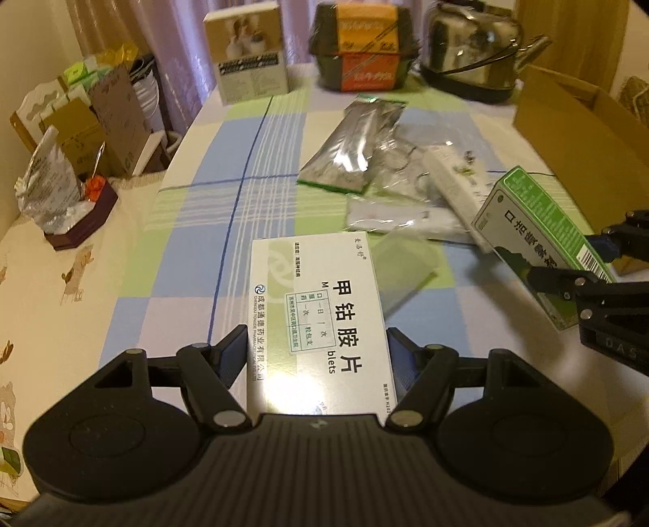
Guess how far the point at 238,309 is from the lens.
Approximately 10.3 in.
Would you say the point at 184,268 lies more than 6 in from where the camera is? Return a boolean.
True
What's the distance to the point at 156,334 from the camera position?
Roughly 9.8 in.
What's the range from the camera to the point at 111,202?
Depth: 31.5 in.
